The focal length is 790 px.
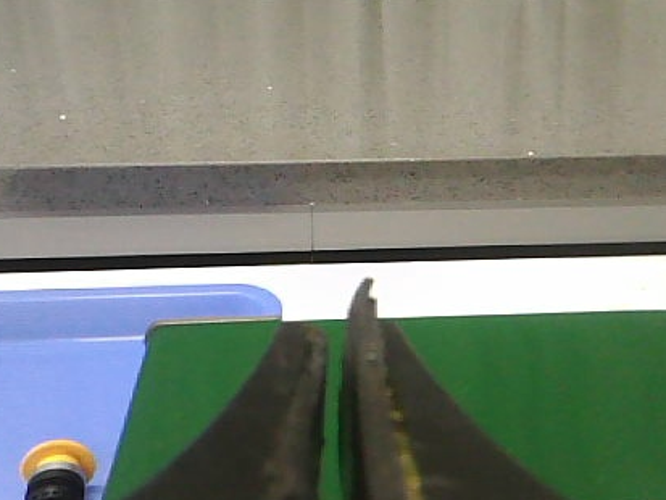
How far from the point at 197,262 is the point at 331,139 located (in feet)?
0.506

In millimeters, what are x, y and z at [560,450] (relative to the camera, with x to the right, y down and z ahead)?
(110, 96, 391)

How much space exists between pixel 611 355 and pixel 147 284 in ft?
1.202

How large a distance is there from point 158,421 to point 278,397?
0.338 metres

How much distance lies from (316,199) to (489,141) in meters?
0.153

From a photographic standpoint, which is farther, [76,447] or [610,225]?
[610,225]

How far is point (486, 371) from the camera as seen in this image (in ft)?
1.447

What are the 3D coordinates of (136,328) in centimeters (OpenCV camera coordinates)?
(-14.2, 5.6, 58.1)

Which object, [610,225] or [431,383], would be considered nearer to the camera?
[431,383]

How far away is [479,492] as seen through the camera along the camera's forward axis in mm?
74

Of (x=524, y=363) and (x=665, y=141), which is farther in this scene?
(x=665, y=141)

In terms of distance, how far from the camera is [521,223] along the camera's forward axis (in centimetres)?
65.6

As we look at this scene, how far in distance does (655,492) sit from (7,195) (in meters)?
0.507

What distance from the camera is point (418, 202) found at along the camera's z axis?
2.119 ft

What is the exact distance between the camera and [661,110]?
716 mm

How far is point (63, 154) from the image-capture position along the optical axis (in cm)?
64.2

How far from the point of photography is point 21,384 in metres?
0.541

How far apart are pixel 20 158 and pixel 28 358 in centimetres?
16.7

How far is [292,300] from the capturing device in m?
0.625

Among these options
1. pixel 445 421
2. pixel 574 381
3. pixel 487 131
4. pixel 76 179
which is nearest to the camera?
pixel 445 421

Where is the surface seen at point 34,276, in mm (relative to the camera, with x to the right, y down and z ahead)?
(-245, 21, 658)

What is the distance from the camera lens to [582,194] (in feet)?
2.107

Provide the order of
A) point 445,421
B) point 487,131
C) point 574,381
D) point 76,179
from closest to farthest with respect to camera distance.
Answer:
point 445,421, point 574,381, point 76,179, point 487,131
